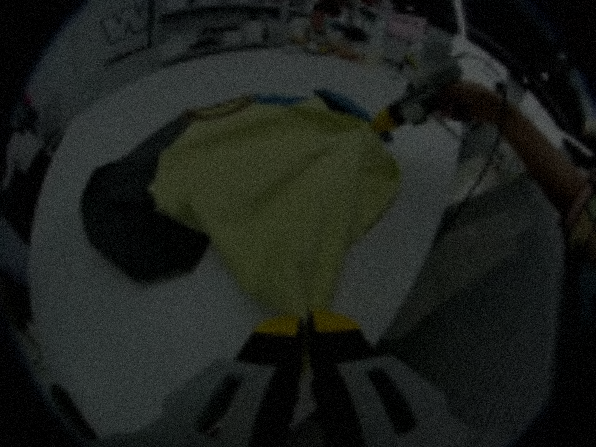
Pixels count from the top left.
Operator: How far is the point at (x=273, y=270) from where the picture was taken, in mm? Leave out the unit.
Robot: 137
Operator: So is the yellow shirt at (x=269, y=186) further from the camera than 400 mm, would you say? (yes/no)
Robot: no
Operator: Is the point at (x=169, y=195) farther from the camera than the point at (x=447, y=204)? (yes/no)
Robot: no
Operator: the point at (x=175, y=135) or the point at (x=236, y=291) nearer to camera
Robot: point at (x=236, y=291)
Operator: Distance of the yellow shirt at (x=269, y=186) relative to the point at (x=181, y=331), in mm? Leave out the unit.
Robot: 147
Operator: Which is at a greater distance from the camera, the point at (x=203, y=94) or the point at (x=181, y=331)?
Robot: point at (x=203, y=94)
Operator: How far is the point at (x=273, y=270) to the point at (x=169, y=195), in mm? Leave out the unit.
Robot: 132
